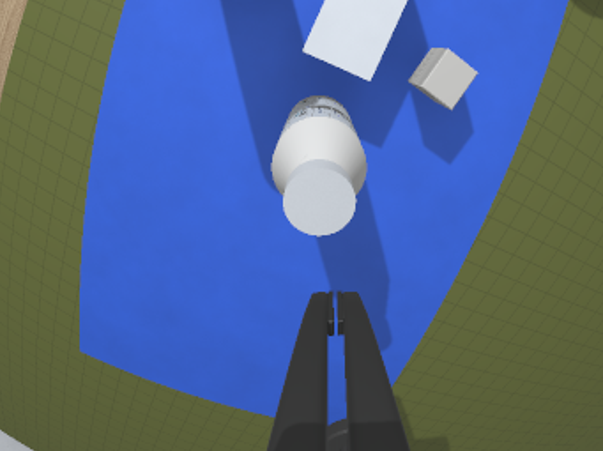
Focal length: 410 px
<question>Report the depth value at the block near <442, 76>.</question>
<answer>It's roughly 24.8 centimetres from the lens.</answer>
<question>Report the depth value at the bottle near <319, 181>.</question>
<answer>It's roughly 16.4 centimetres from the lens.</answer>
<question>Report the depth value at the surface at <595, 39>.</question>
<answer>It's roughly 26.5 centimetres from the lens.</answer>
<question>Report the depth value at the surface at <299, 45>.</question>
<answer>It's roughly 28.3 centimetres from the lens.</answer>
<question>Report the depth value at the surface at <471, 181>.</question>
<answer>It's roughly 32.4 centimetres from the lens.</answer>
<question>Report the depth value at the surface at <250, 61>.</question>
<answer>It's roughly 29.0 centimetres from the lens.</answer>
